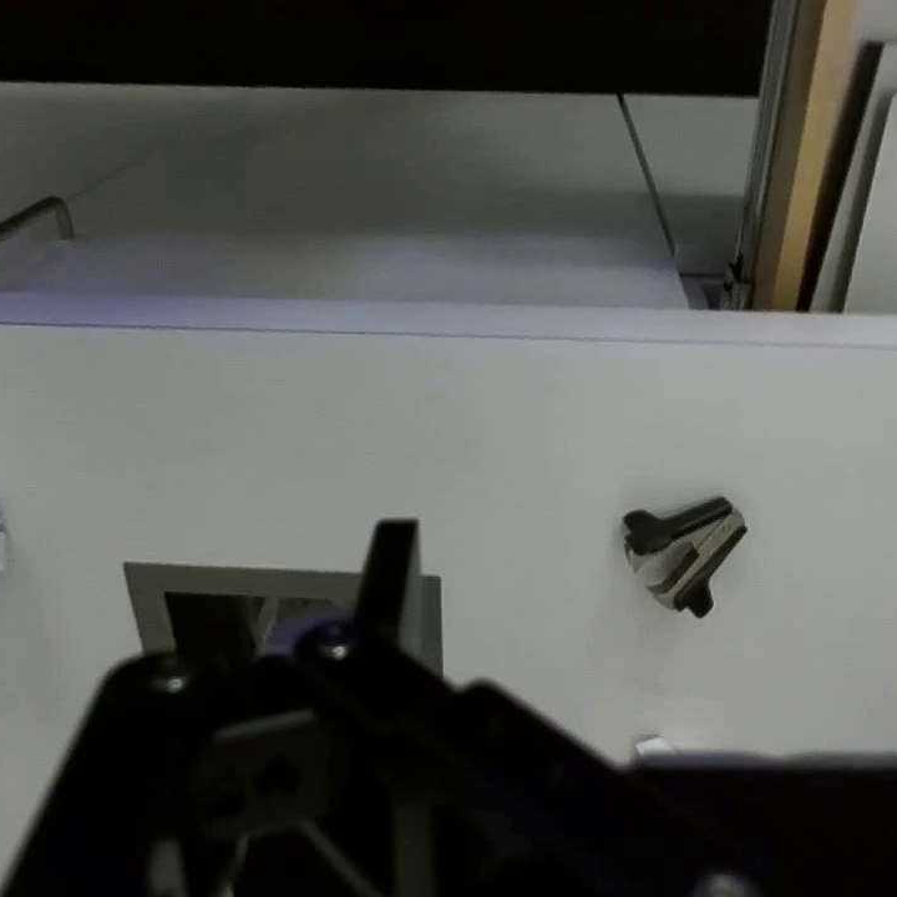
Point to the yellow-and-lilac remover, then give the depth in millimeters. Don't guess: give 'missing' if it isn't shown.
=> missing
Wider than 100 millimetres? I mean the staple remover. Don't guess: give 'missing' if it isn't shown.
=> No.
